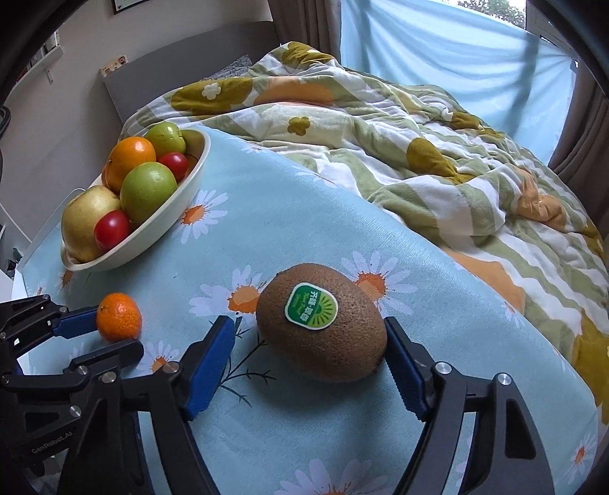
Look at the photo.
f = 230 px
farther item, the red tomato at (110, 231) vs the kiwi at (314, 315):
red tomato
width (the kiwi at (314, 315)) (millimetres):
45
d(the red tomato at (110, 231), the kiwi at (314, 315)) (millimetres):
151
